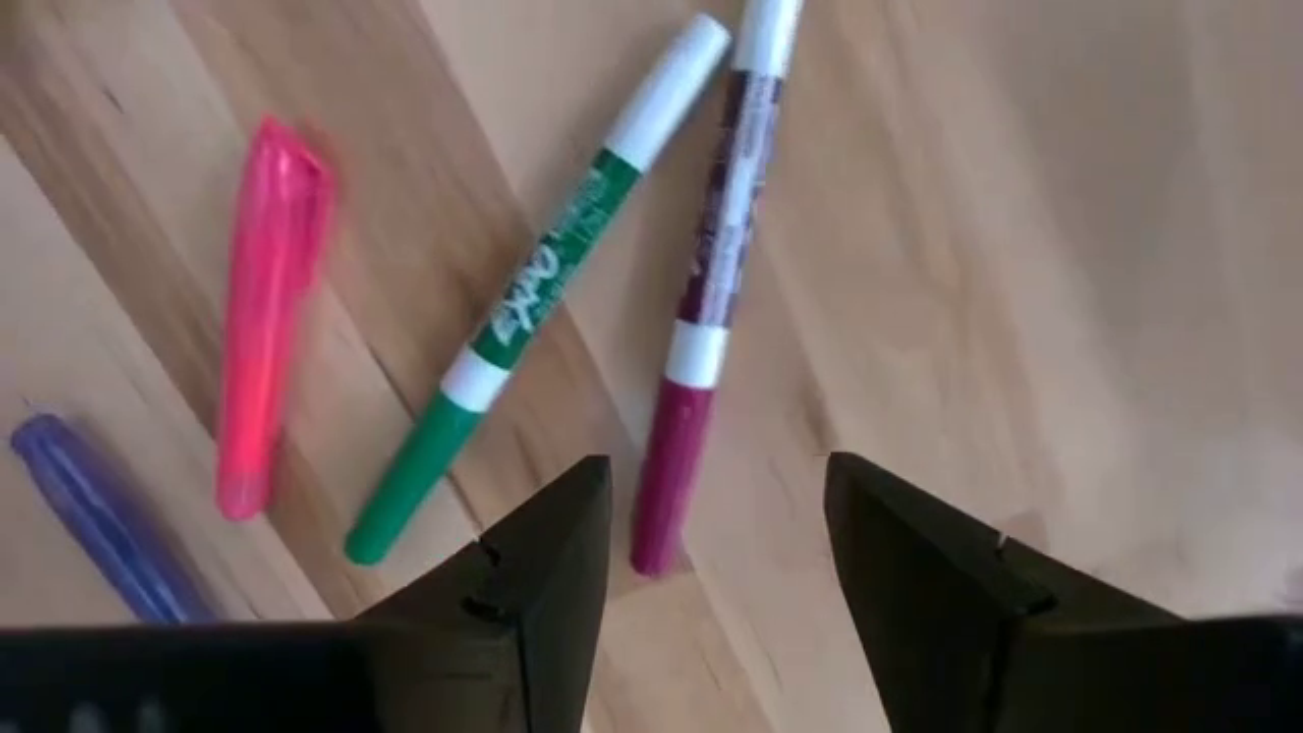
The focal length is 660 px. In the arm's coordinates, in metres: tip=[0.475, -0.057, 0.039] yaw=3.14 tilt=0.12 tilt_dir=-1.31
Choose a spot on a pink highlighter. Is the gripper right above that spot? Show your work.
Pink highlighter: pixel (267, 306)
Spot straight below the gripper: (717, 414)
Gap right in the image ≈ -0.092 m
Gap up in the image ≈ 0.023 m
Image right, in the arm's axes = (cos(yaw), sin(yaw)) = (cos(3.14), sin(3.14)) = (-1.000, 0.002)
Image up, in the arm's axes = (-sin(yaw), cos(yaw)) = (-0.002, -1.000)
Move = gap right × image right + gap up × image up = -0.092 × (-1.000, 0.002) + 0.023 × (-0.002, -1.000) = (0.092, -0.023) m
New position = tip + move = (0.475, -0.057) + (0.092, -0.023) = (0.567, -0.080) m
Distance to move = √(0.092² + (-0.023)²) = 0.095 m
Lined up (within 0.02 m)? 0.095 ≥ 0.02, so no
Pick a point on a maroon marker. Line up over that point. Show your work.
Maroon marker: pixel (713, 288)
Spot straight below the gripper: (717, 414)
Gap right in the image ≈ -0.002 m
Gap up in the image ≈ 0.027 m
Image right, in the arm's axes = (cos(yaw), sin(yaw)) = (cos(3.14), sin(3.14)) = (-1.000, 0.002)
Image up, in the arm's axes = (-sin(yaw), cos(yaw)) = (-0.002, -1.000)
Move = gap right × image right + gap up × image up = -0.002 × (-1.000, 0.002) + 0.027 × (-0.002, -1.000) = (0.002, -0.027) m
New position = tip + move = (0.475, -0.057) + (0.002, -0.027) = (0.477, -0.084) m
Distance to move = √(0.002² + (-0.027)²) = 0.027 m
Lined up already (within 0.02 m)? 0.027 ≥ 0.02, so no
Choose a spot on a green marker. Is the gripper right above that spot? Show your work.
Green marker: pixel (534, 306)
Spot straight below the gripper: (717, 414)
Gap right in the image ≈ -0.037 m
Gap up in the image ≈ 0.024 m
Image right, in the arm's axes = (cos(yaw), sin(yaw)) = (cos(3.14), sin(3.14)) = (-1.000, 0.002)
Image up, in the arm's axes = (-sin(yaw), cos(yaw)) = (-0.002, -1.000)
Move = gap right × image right + gap up × image up = -0.037 × (-1.000, 0.002) + 0.024 × (-0.002, -1.000) = (0.037, -0.024) m
New position = tip + move = (0.475, -0.057) + (0.037, -0.024) = (0.512, -0.081) m
Distance to move = √(0.037² + (-0.024)²) = 0.044 m
Lined up (within 0.02 m)? 0.044 ≥ 0.02, so no
